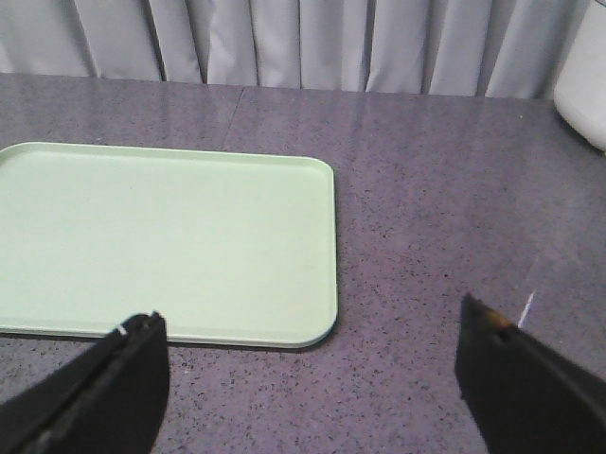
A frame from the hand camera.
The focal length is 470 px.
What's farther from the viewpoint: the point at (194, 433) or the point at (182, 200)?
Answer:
the point at (182, 200)
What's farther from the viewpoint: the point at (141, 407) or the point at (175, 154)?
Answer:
the point at (175, 154)
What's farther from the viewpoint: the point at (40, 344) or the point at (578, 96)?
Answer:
the point at (578, 96)
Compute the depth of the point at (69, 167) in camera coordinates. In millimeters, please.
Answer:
522mm
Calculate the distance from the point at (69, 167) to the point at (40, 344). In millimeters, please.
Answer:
243mm
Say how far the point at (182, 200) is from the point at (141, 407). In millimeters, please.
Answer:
394mm
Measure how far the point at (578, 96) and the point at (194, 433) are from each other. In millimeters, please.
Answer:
583mm
